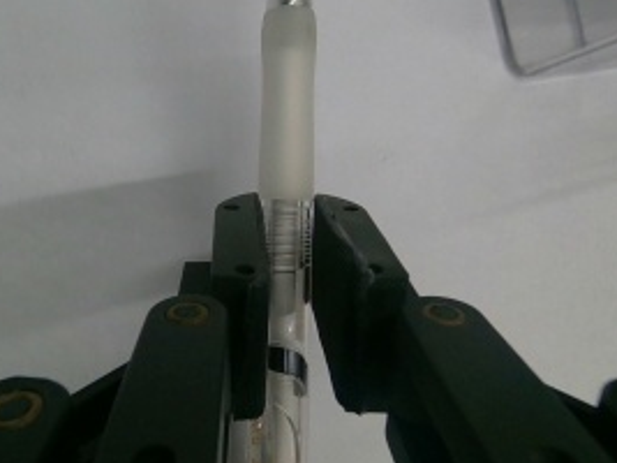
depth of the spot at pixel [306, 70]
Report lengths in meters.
0.102 m.

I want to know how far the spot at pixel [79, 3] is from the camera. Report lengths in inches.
4.5 in.

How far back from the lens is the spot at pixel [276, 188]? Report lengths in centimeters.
9.9 cm.

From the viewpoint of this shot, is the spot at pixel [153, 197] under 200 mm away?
Yes.

